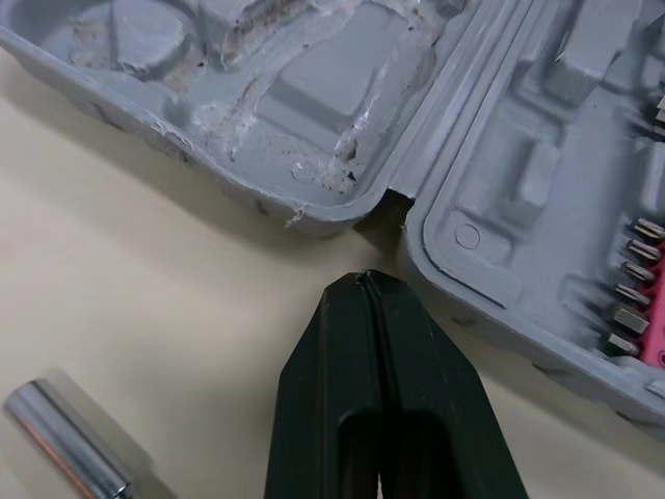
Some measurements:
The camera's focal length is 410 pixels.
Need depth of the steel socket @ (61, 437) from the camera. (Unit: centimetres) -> 9.0
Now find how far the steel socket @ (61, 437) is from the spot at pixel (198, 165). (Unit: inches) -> 2.7
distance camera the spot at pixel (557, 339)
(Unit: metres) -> 0.088
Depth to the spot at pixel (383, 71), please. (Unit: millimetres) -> 127
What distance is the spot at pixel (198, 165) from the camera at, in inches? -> 3.9
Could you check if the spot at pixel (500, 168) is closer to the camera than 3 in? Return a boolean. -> false
